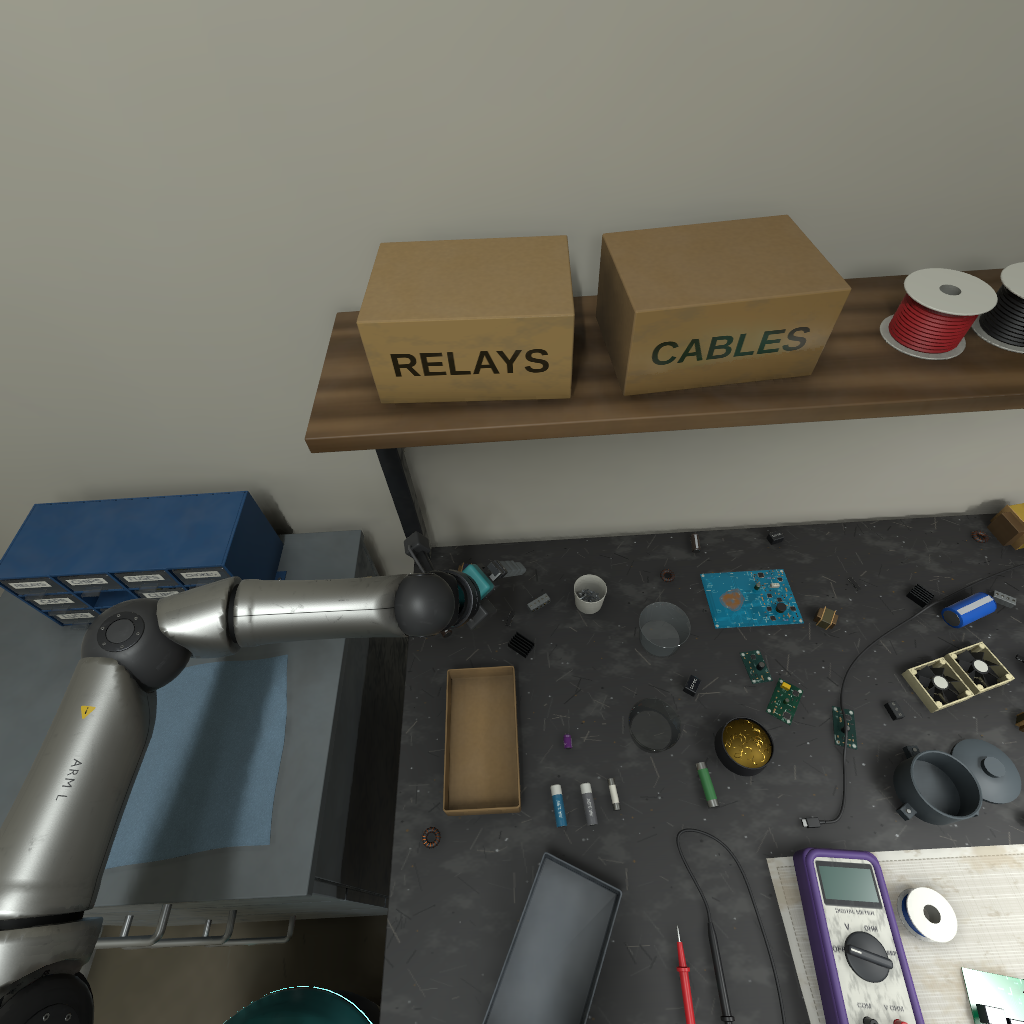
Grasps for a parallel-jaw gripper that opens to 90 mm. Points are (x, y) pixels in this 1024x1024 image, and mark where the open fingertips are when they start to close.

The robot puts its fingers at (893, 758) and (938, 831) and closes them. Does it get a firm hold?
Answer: Yes

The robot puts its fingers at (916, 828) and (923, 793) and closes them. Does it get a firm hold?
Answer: Yes

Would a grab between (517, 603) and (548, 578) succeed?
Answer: No

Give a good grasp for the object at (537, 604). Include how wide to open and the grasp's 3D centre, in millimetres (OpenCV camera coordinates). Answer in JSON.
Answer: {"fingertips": [[525, 613], [551, 593]], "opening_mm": 56, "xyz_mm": [44, 152, 931]}

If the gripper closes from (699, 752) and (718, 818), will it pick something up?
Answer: Yes

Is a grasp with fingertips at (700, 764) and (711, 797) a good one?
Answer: No

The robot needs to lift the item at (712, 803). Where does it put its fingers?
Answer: [[696, 750], [717, 821]]

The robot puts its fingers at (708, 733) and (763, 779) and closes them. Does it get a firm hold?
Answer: Yes

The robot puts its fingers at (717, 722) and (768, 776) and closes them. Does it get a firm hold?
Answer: Yes

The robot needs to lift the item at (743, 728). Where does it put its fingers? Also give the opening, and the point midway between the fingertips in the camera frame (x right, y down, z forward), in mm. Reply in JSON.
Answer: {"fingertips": [[717, 721], [769, 775]], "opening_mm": 90, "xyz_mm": [318, 325, 775]}

